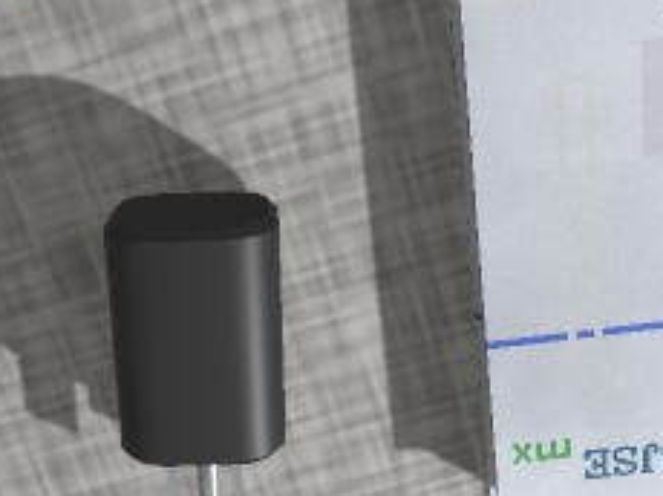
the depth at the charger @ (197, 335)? roughly 9.3 inches
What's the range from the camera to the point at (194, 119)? roughly 9.9 inches
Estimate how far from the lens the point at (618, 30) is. roughly 9.2 inches
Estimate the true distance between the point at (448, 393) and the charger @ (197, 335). roughly 2.4 inches
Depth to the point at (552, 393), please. roughly 10.0 inches
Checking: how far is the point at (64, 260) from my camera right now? roughly 10.2 inches
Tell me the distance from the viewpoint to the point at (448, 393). roughly 10.6 inches
